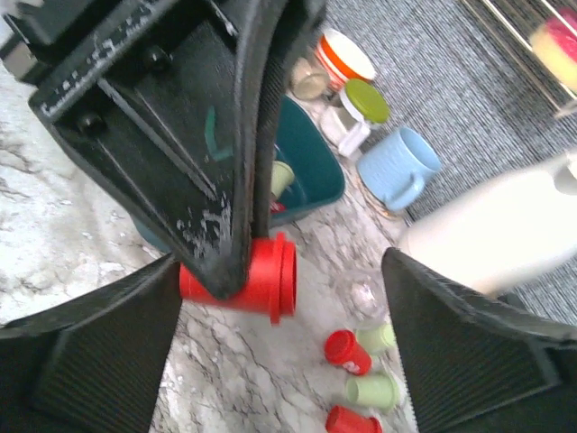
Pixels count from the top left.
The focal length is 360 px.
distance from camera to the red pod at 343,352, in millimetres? roughly 336 millimetres
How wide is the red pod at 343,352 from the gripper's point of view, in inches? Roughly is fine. roughly 1 inch
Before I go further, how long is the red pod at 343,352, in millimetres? roughly 49 millimetres
